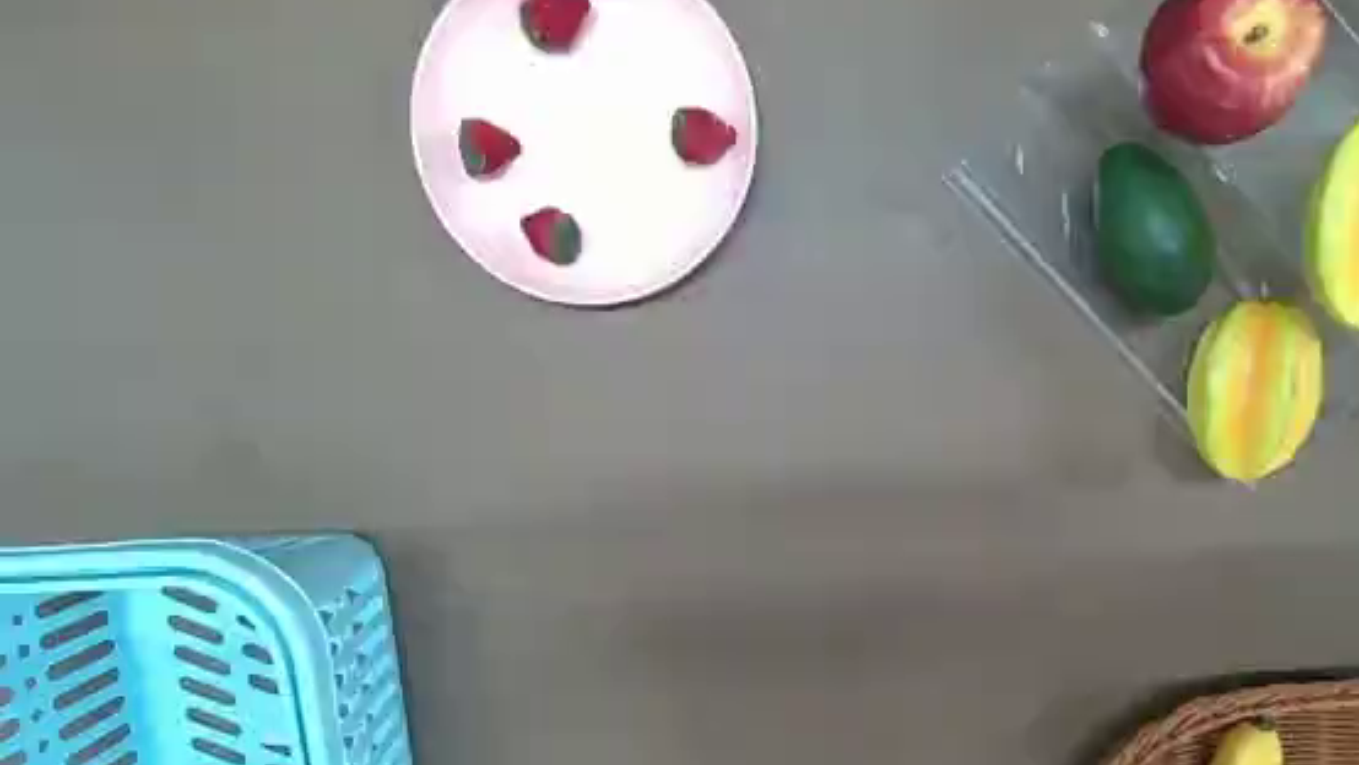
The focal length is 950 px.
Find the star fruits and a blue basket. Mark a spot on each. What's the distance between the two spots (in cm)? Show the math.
Star fruits: pixel (1257, 386), depth ~ 52.1 cm
Blue basket: pixel (172, 719), depth ~ 62.6 cm
Difference in the image plane ~ 70.0 cm
Depth difference = 62.6 - 52.1 = 10.5 cm
Straight-line distance = sqrt(difference in the image plane**2 + depth difference**2) = sqrt(70.0**2 + 10.5**2) = 70.8 cm
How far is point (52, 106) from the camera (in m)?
0.550
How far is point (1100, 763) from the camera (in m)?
0.663
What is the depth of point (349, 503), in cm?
60.5
